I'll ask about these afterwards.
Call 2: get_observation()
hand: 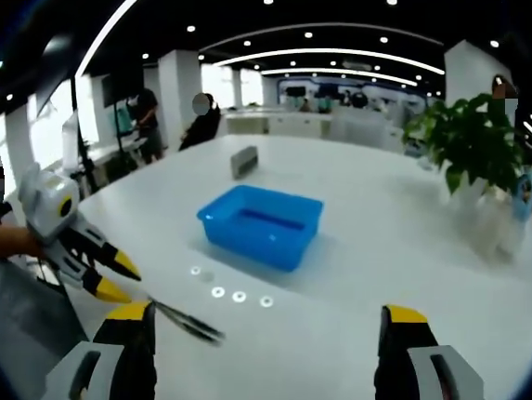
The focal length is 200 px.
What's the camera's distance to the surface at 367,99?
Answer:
It's about 168.2 inches away.
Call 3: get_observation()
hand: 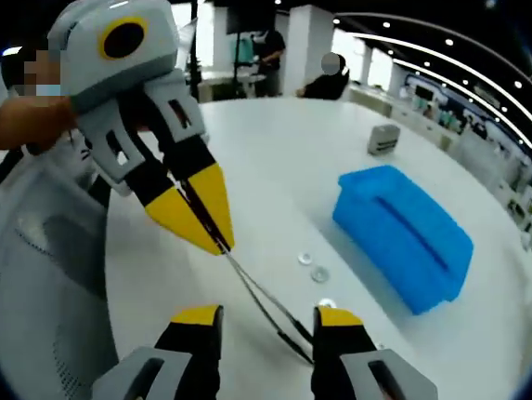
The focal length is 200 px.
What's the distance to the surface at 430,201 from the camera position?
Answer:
About 7.5 inches from the camera.
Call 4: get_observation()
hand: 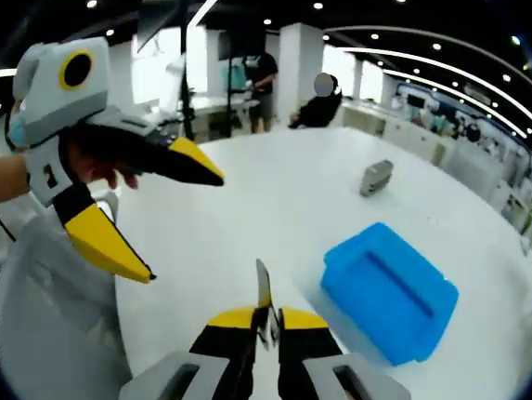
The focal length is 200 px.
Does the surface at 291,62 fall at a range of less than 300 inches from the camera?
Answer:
yes
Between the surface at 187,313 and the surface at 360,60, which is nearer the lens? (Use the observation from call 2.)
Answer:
Should be the surface at 187,313.
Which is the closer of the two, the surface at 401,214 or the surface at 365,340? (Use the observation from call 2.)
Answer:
The surface at 365,340 is closest.
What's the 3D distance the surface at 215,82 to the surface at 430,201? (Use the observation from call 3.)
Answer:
81.3 inches or so.
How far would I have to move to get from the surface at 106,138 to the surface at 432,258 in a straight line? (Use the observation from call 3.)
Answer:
13.3 inches or so.
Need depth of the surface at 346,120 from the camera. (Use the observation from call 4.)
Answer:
113.5 inches or so.
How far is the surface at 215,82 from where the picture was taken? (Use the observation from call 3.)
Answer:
Looks like 67.1 inches.
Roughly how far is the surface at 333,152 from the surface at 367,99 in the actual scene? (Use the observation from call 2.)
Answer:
Close to 193.8 inches.
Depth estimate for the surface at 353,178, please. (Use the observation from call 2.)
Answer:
Depth: 20.9 inches.
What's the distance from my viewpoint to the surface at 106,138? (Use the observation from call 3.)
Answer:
The depth is 3.1 inches.
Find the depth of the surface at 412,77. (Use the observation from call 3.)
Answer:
About 136.4 inches from the camera.
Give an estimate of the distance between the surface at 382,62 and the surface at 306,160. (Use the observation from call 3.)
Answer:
Straight line: 244.0 inches.
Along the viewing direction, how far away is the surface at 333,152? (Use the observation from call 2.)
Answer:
The surface at 333,152 sits about 30.7 inches away.
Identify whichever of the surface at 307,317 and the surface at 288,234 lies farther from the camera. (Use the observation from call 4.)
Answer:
I think the surface at 288,234.
